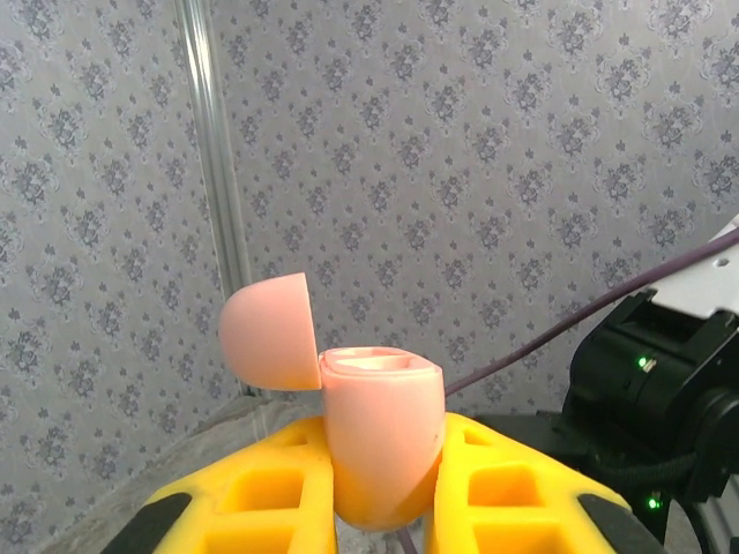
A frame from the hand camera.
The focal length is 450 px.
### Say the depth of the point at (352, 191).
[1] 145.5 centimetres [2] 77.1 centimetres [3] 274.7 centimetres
[2]

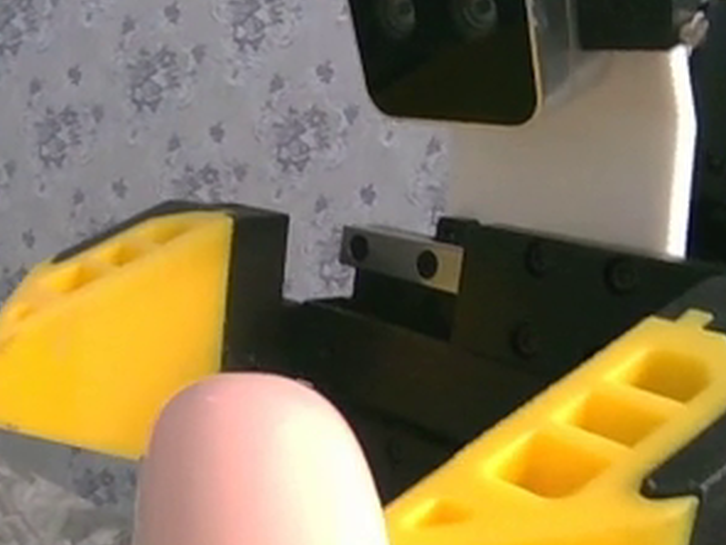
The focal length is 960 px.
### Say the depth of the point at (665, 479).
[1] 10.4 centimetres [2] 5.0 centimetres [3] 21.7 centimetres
[1]

